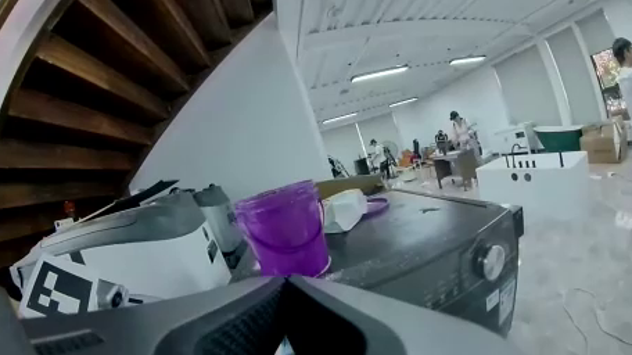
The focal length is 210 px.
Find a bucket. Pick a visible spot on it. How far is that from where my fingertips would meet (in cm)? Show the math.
Where the fingertips would meet: pixel (278, 272), depth ≈ 10.7 cm
Bucket: pixel (284, 229), depth ≈ 33.7 cm
Ahead = object depth - fingertip depth = 33.7 - 10.7 = 23.0 cm
Right of the fingertips ≈ -0.4 cm
Down from the fingertips ≈ 3.8 cm
Distance = √(ahead² + right² + down²) = √(23.0² + (-0.4)² + 3.8²) = 23.3 cm
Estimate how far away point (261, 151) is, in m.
1.703
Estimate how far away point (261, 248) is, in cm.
35.5
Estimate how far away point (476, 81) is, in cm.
347.8
